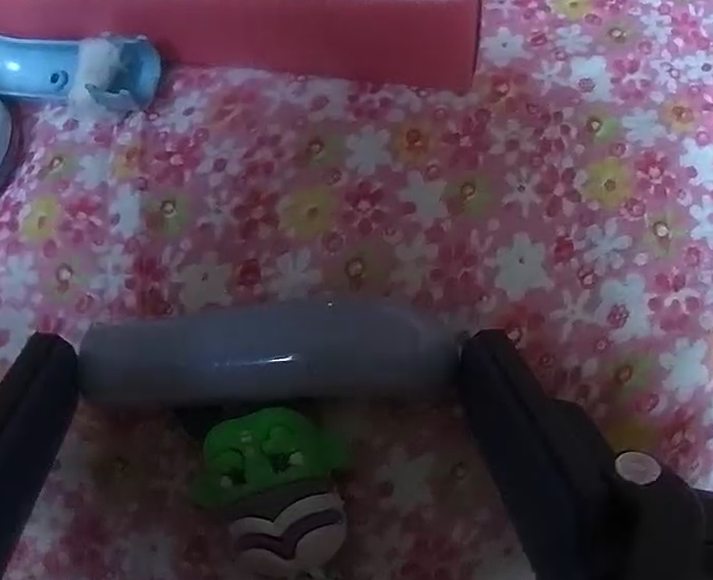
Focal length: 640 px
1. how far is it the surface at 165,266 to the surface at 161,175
0.9 inches
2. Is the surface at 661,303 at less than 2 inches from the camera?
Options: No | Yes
No
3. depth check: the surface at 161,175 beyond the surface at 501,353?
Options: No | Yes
Yes
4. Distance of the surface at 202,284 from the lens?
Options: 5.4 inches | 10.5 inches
5.4 inches
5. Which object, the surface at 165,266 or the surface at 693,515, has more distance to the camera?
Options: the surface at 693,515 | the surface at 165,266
the surface at 165,266
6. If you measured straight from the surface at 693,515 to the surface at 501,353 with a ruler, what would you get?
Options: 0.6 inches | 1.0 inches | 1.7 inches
1.7 inches
